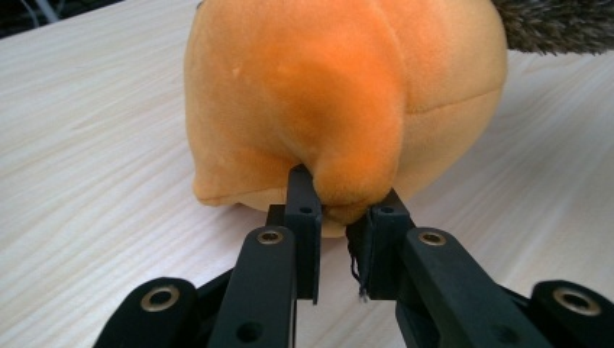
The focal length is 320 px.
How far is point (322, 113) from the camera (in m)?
0.074
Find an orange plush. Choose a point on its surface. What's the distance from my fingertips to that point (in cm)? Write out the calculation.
Where the fingertips would meet: pixel (333, 195), depth ≈ 11.4 cm
Orange plush: pixel (343, 86), depth ≈ 7.0 cm
Ahead = object depth - fingertip depth = 7.0 - 11.4 = -4.4 cm
Right of the fingertips ≈ -0.1 cm
Down from the fingertips ≈ -2.7 cm
Straight-line distance = √(ahead² + right² + down²) = √((-4.4)² + (-0.1)² + (-2.7)²) = 5.2 cm
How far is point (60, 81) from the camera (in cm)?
24.2
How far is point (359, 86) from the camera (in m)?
0.070
